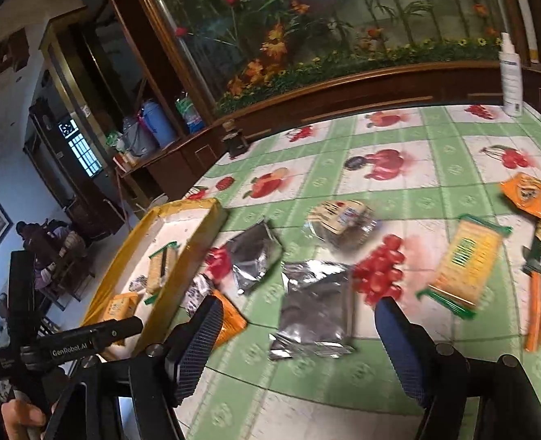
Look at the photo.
Query: camera to the point at (349, 76) distance pls
Result: ~101.7 cm
Query: I need to know which of the point at (162, 127) and the point at (485, 208) is farther from the camera.
Result: the point at (162, 127)
Query: Using depth, how far is the point at (330, 298) from the point at (242, 273)?
Result: ~11.8 cm
Query: Measure the point at (349, 76) to the point at (162, 127), straight line.
Result: ~122.9 cm
Query: Need depth of the point at (242, 273) from the camera.
Result: ~27.6 cm
Query: From the point at (485, 208), how far is the point at (339, 60)?
Result: ~113.3 cm
